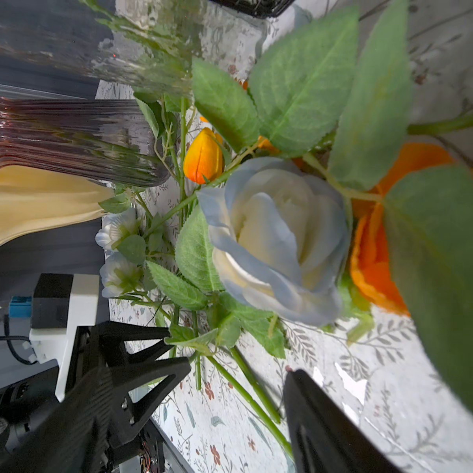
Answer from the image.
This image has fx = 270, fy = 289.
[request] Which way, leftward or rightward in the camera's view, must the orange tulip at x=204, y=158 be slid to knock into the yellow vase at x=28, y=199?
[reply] leftward
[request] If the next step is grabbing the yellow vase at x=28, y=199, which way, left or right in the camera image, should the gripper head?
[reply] left
